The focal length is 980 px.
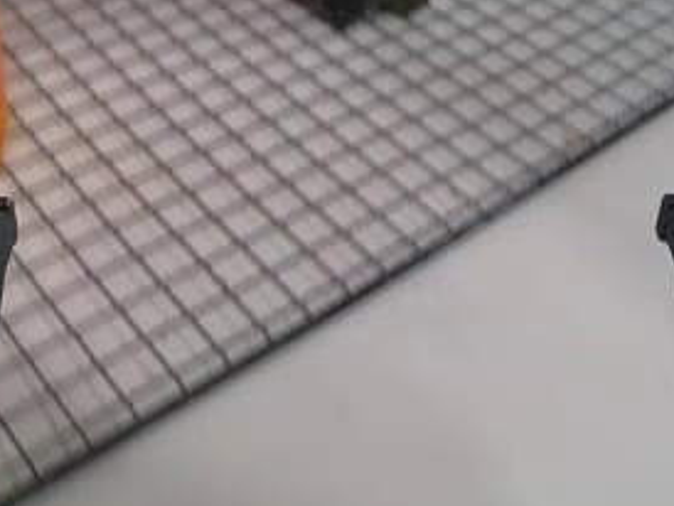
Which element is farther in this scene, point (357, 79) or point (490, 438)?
point (357, 79)

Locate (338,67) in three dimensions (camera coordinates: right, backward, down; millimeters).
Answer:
(0, -307, -60)

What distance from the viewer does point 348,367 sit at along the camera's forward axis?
9.11 inches

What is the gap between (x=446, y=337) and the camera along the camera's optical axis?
24.1 centimetres

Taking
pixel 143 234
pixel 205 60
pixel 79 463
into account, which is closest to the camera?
pixel 79 463

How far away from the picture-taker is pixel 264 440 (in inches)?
8.51

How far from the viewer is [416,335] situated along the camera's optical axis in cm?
24.0

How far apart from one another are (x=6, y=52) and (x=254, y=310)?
12.8cm

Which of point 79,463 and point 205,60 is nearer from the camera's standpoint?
point 79,463

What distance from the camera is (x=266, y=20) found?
321 millimetres

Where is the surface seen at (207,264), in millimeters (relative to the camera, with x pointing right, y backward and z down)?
(-33, -248, 3)

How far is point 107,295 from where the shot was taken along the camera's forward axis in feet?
0.780

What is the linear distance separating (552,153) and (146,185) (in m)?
0.119

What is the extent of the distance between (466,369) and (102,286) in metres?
0.090

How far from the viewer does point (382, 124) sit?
0.291 m

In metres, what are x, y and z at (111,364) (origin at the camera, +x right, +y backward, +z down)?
(-0.052, -0.225, 0.026)

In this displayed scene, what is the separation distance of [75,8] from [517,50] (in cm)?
14.9

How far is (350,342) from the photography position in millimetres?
236

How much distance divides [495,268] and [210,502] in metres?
0.097

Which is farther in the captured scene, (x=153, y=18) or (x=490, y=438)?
(x=153, y=18)

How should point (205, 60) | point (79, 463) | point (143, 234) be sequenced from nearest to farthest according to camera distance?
1. point (79, 463)
2. point (143, 234)
3. point (205, 60)

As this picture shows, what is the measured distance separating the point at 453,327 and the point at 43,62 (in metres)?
0.153

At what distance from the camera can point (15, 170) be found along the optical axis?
10.38 inches
